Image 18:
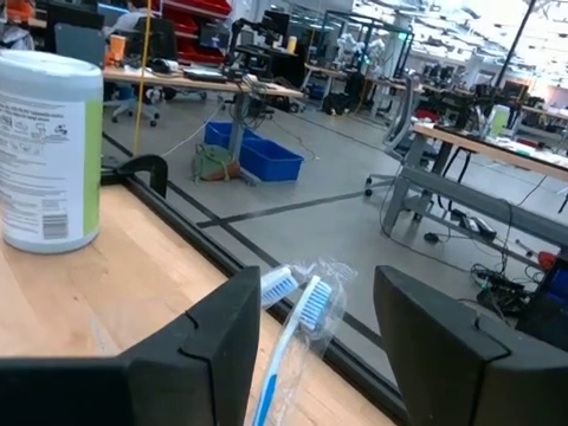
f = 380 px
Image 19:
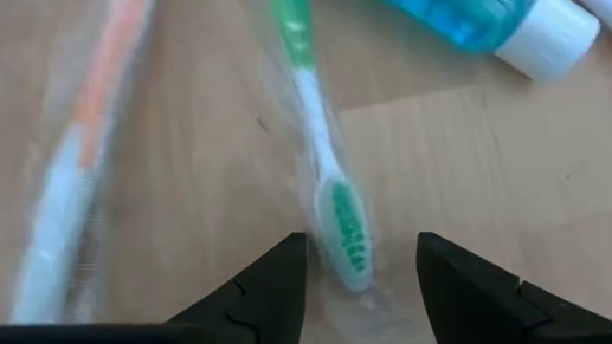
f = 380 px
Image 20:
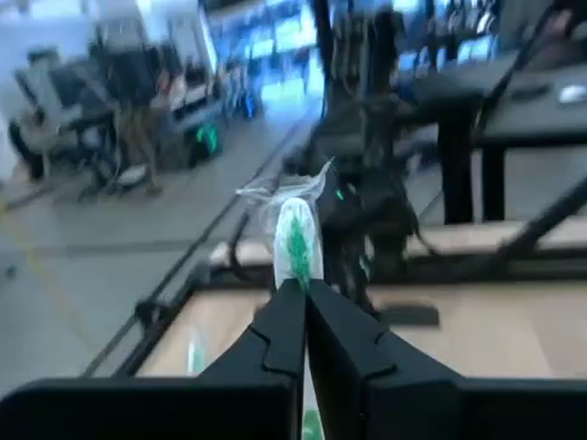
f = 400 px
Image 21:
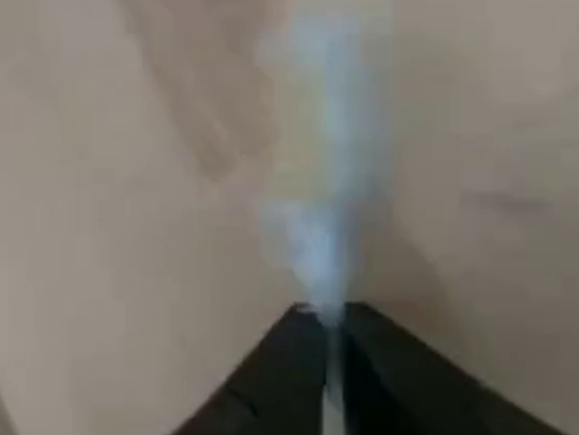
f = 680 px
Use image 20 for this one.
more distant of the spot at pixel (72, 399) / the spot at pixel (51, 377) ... The spot at pixel (51, 377)
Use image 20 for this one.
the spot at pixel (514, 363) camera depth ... 0.47 m
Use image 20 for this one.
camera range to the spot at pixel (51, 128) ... 4.22 m
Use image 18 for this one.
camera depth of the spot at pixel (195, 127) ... 4.06 m
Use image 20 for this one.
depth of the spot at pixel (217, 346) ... 0.59 m
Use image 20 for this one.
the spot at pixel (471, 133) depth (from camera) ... 1.00 m
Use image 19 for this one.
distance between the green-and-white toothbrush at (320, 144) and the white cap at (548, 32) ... 0.08 m
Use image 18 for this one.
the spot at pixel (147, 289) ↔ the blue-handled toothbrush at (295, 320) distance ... 0.25 m
